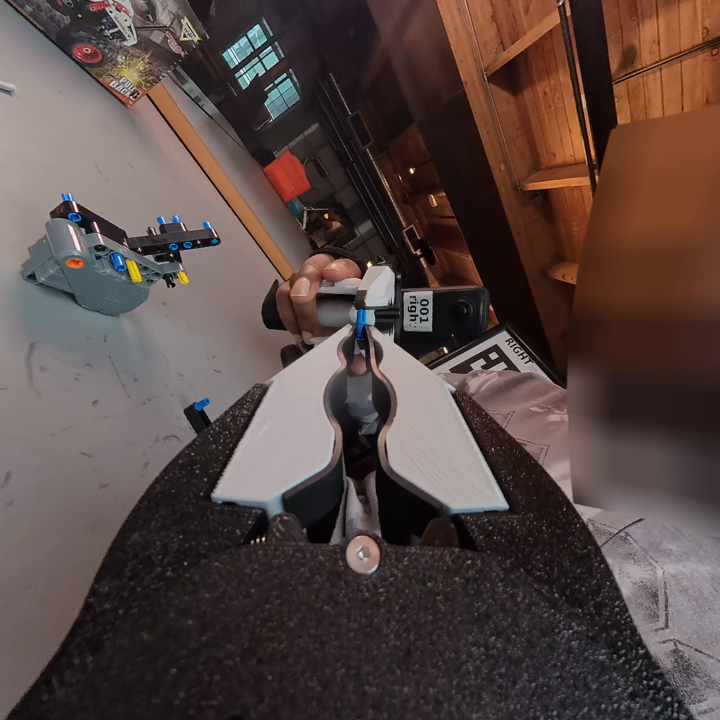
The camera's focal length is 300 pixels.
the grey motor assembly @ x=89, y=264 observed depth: 15.0 centimetres.
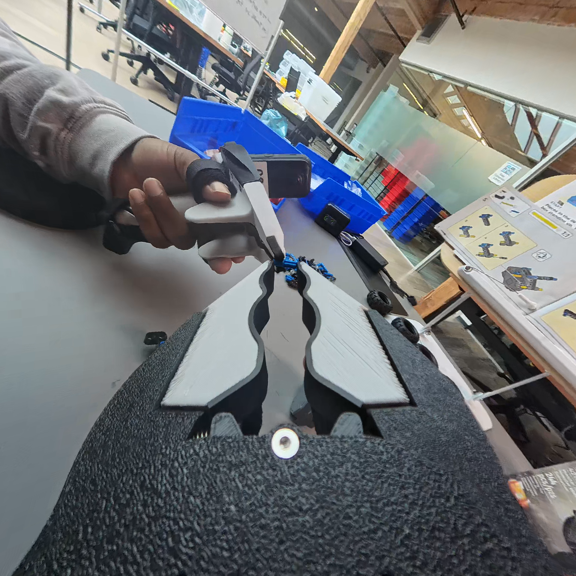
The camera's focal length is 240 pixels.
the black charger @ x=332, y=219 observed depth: 62.7 centimetres.
